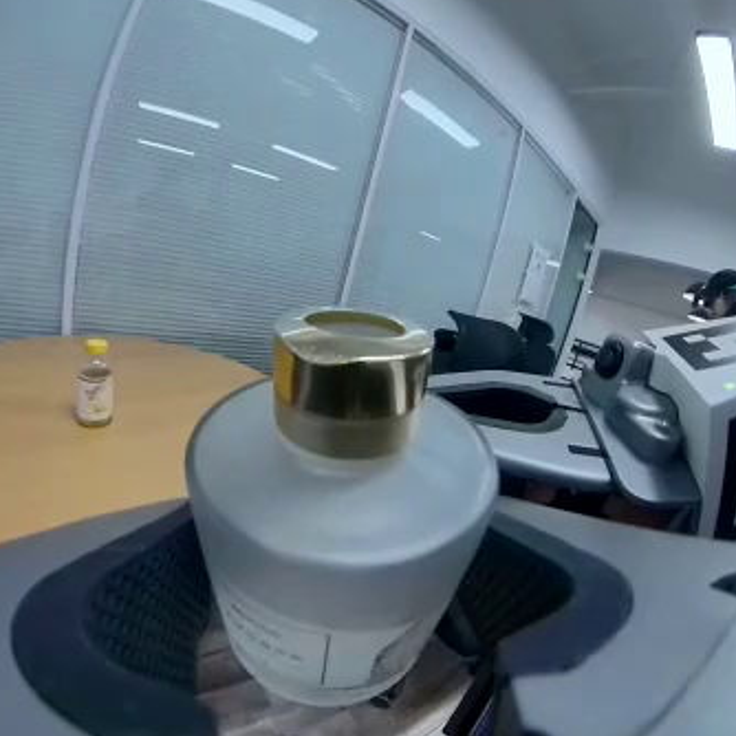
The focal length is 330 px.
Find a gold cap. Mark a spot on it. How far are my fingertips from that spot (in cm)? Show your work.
Where the fingertips would meet: at (356, 491), depth ~ 11.0 cm
Gold cap: at (351, 371), depth ~ 4.8 cm
Forward = object depth - fingertip depth = 4.8 - 11.0 = -6.2 cm
Right of the fingertips ~ -0.5 cm
Down from the fingertips ~ -4.9 cm
Straight-line distance = sqrt(forward**2 + right**2 + down**2) = sqrt((-6.2)**2 + (-0.5)**2 + (-4.9)**2) = 7.9 cm
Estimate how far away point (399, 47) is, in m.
1.25
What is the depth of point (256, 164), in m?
1.14
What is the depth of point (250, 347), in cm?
136.3
